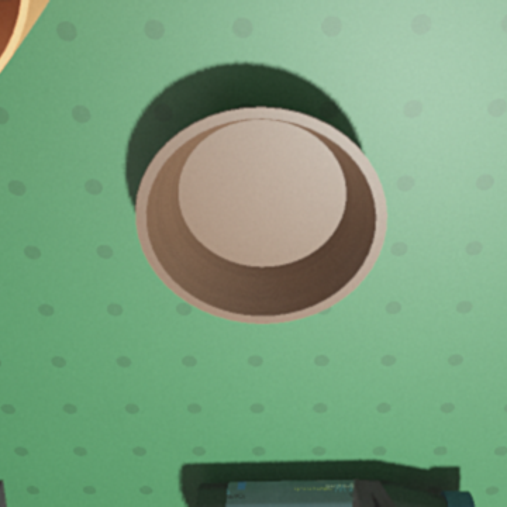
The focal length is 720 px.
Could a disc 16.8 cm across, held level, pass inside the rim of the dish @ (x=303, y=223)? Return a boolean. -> False
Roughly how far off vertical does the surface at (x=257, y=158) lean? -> 90°
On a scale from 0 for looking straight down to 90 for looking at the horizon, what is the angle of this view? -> 34°
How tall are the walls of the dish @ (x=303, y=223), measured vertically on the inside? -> 2.1 cm
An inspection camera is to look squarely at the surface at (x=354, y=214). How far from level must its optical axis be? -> 24°
